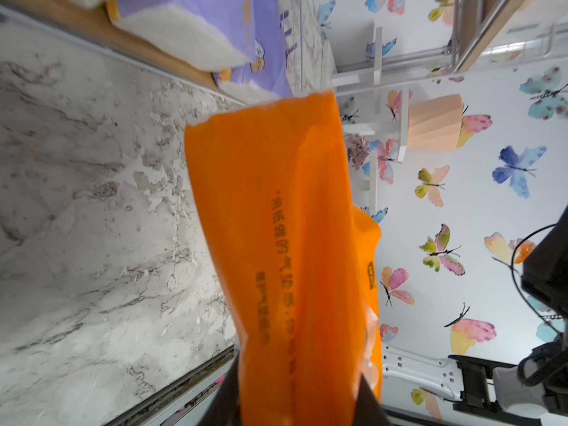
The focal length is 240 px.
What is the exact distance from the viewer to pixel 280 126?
0.075m

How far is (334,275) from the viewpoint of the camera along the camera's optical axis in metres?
0.070

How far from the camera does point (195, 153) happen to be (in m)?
0.077

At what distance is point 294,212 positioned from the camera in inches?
2.82

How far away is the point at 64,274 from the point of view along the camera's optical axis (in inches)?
5.81

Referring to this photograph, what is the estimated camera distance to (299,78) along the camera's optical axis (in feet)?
1.669

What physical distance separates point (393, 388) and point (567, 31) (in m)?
1.011

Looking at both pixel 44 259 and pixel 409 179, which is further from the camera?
pixel 409 179

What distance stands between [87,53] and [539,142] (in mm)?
948

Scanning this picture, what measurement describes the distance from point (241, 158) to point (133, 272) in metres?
0.164

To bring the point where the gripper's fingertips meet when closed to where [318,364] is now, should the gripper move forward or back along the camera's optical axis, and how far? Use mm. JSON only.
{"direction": "back", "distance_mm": 27}

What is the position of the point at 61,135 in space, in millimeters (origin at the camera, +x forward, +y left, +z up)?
(145, 129, 42)

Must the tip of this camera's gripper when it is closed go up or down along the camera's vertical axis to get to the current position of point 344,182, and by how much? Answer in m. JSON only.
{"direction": "up", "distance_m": 0.061}

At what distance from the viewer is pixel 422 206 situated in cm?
71.5

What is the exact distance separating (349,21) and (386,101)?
0.251 meters

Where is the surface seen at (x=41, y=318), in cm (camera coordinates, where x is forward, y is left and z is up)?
(13.9, 13.6, -5.6)

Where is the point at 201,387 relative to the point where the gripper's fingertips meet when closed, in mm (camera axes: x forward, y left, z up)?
(151, 88, -116)

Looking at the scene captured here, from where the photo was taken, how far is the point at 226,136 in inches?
3.00

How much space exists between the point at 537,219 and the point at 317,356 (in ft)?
2.801

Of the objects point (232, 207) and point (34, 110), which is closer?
point (232, 207)

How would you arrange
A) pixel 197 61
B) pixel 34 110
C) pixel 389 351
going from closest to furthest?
pixel 34 110 < pixel 197 61 < pixel 389 351

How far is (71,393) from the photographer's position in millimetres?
152

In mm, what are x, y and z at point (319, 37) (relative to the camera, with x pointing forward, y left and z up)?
(647, -98, 441)

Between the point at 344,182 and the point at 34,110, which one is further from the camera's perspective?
the point at 34,110

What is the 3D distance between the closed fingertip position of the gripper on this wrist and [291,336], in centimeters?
3.3

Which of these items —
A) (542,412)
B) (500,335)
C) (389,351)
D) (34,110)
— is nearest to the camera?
(34,110)

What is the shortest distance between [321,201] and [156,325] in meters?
0.203
